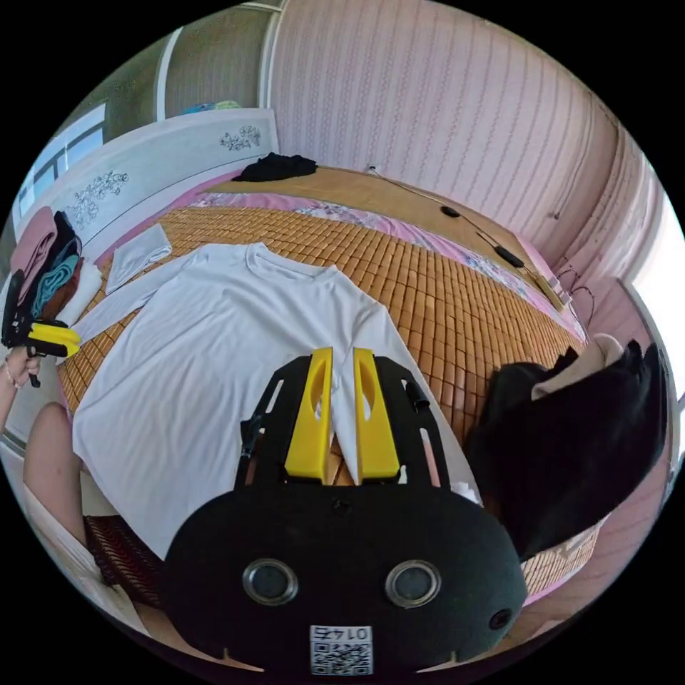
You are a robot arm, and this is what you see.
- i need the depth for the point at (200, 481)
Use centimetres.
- 17.4 cm.
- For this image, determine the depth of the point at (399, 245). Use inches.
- 19.8 in.
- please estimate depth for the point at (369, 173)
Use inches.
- 42.3 in.
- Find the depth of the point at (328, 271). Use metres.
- 0.388 m.
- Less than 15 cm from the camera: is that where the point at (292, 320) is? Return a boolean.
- False
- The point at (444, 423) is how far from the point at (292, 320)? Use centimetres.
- 28.1 cm.
